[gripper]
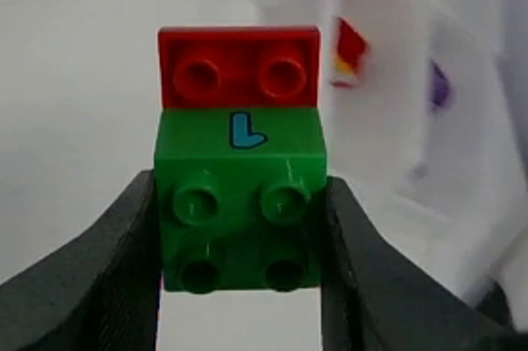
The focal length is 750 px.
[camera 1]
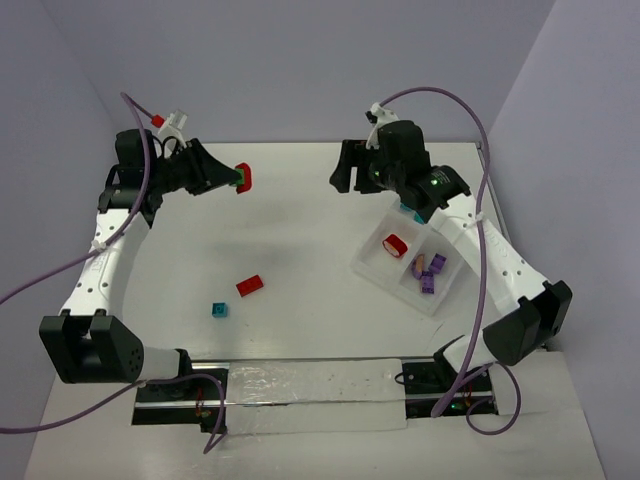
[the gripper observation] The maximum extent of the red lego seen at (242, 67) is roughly 3 centimeters.
